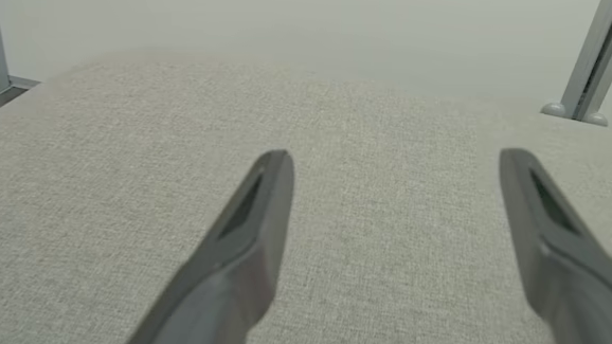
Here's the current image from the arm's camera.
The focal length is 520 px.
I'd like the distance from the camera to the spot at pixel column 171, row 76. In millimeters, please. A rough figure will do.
447 mm
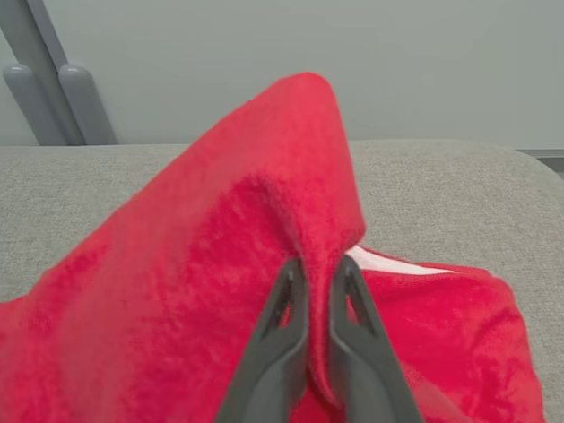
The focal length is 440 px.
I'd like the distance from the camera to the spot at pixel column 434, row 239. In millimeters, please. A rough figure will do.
269 mm
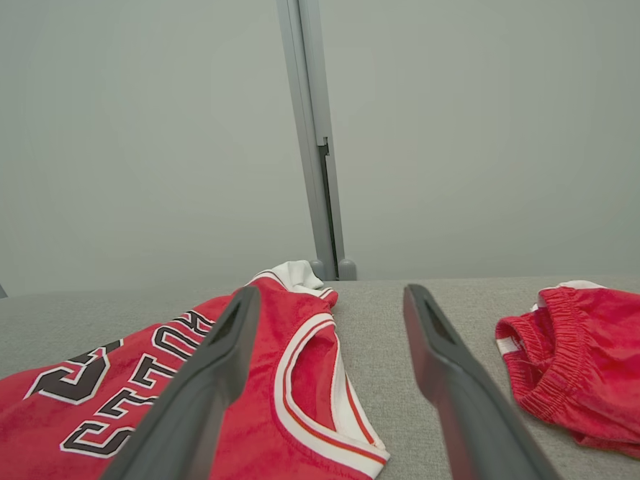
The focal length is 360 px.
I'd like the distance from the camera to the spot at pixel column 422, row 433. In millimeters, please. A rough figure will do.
225 mm
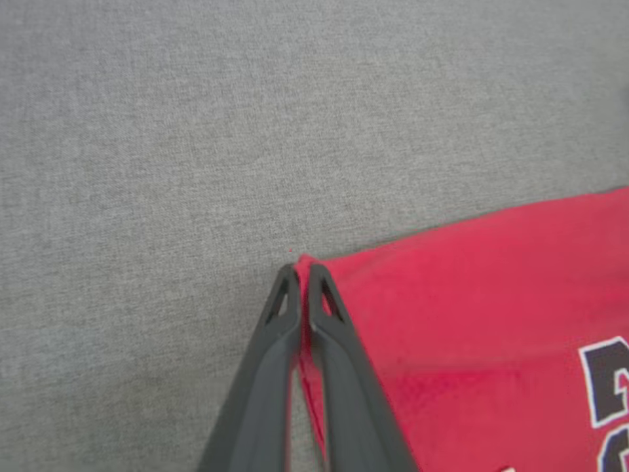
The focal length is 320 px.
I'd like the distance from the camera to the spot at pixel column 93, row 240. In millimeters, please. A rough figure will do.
131 mm
